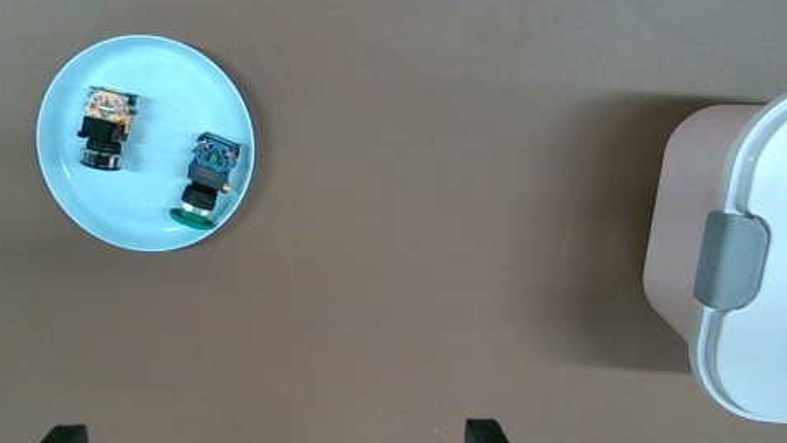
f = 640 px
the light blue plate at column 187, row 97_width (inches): 7.3
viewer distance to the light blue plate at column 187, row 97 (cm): 54.2
